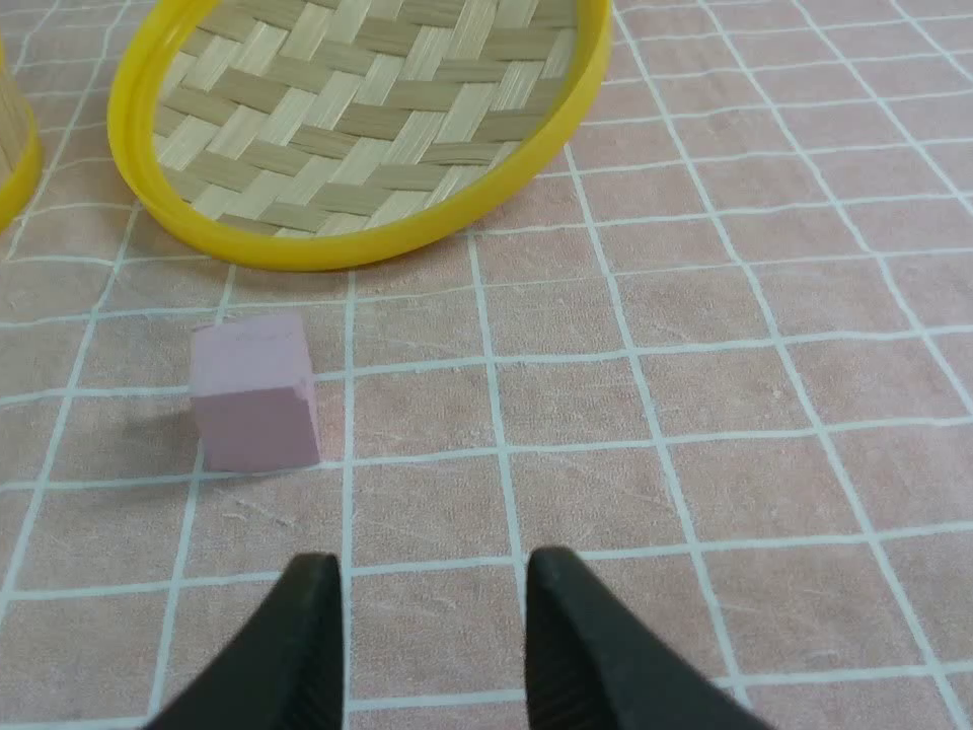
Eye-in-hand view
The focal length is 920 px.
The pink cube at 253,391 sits 0.27 metres from the camera.
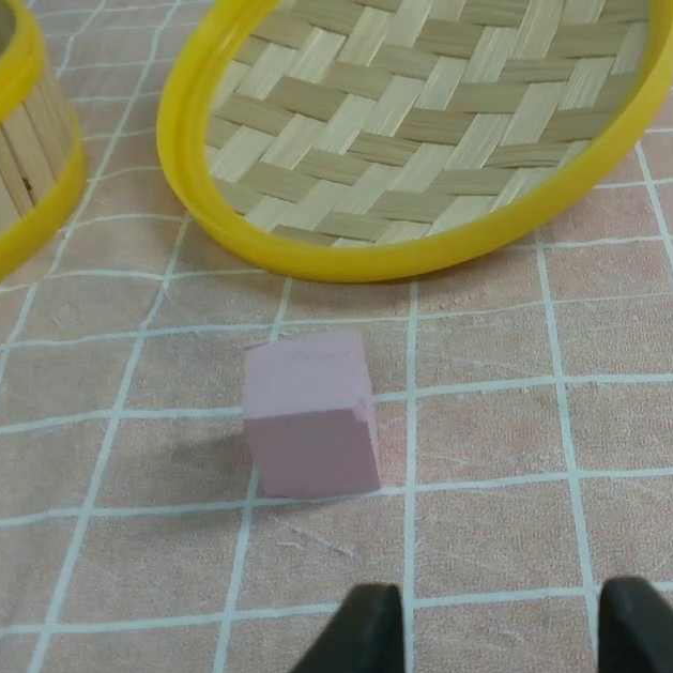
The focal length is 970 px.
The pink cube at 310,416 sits 0.27 metres from the camera.
